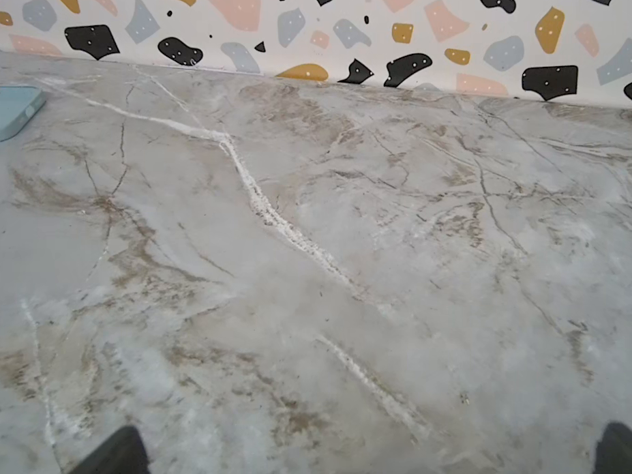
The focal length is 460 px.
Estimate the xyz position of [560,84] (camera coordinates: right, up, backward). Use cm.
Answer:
(25.3, 14.7, -43.5)

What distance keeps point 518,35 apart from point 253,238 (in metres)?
0.325

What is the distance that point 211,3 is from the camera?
47.1 cm

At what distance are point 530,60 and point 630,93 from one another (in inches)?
4.38

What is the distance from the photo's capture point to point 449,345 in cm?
23.3

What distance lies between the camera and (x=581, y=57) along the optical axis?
1.356 feet

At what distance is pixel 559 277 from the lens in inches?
10.22

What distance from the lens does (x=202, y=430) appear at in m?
0.213

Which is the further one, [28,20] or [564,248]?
[28,20]

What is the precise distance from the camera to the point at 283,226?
30.2cm

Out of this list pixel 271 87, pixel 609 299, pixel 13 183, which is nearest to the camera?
pixel 609 299

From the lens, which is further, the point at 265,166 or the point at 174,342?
the point at 265,166

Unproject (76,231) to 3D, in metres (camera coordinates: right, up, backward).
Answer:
(-0.145, 0.005, -0.306)

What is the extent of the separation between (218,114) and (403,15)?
0.202 metres

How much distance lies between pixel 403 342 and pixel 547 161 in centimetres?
20.5

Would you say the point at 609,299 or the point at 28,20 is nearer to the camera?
the point at 609,299

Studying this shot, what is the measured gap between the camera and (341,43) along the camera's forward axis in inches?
18.33

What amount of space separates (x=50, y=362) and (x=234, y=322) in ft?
0.278

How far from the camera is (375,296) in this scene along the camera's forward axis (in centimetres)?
25.7

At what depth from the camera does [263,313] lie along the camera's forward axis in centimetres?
25.4

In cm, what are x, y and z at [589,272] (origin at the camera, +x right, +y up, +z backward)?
(16.6, -2.0, -26.2)

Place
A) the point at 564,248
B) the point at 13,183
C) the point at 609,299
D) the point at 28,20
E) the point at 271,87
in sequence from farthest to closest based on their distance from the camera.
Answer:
the point at 28,20 > the point at 271,87 > the point at 13,183 > the point at 564,248 > the point at 609,299

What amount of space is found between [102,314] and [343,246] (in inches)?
5.23
